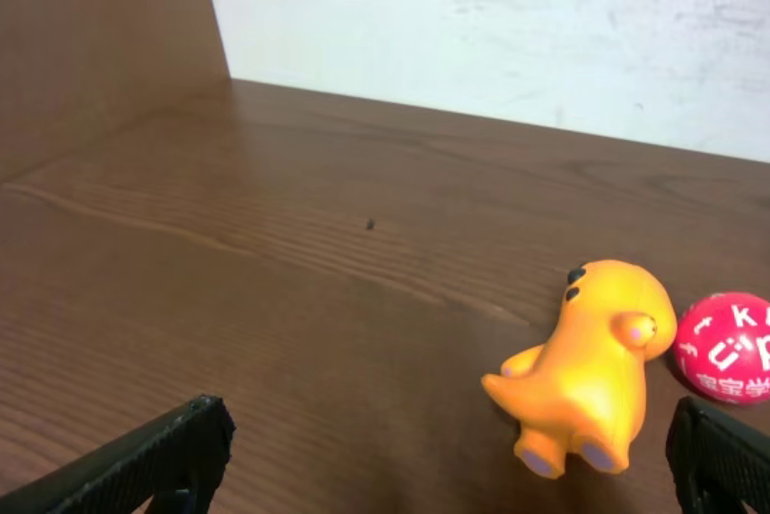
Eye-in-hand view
### Shifting the gripper to the camera's right: is that moving closer to the red ball?
(a) yes
(b) no
(a) yes

### With pixel x growing to the right, is the gripper's x-coordinate smaller or larger than the red ball's in the camera image?
(a) smaller
(b) larger
(a) smaller

### Reading the photo left to right like a line of English text, do you come to the dinosaur after or before the photo's centre?
(a) after
(b) before
(a) after

### If you push the dinosaur toward the centre of the photo, on which side of it are you, right or left?
(a) left
(b) right
(b) right

